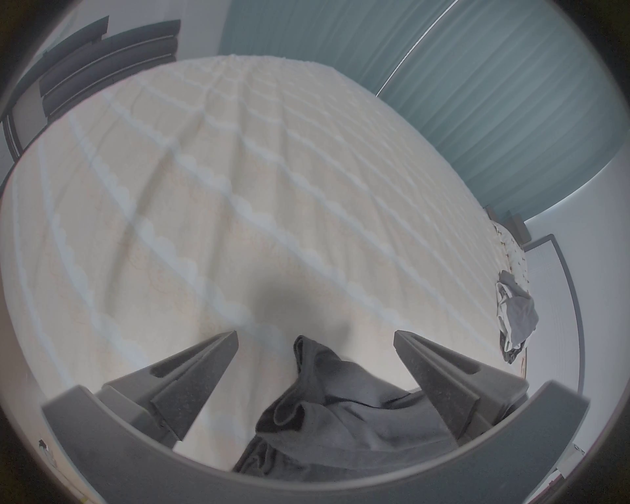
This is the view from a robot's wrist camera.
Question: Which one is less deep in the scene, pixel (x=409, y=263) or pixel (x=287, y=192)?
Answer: pixel (x=287, y=192)

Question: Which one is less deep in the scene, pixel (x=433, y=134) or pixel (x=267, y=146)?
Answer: pixel (x=267, y=146)

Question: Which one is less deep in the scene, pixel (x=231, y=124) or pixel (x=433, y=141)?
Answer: pixel (x=231, y=124)

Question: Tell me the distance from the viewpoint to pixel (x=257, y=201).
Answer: 158 millimetres

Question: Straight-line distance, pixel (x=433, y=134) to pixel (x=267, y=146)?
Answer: 1437 millimetres

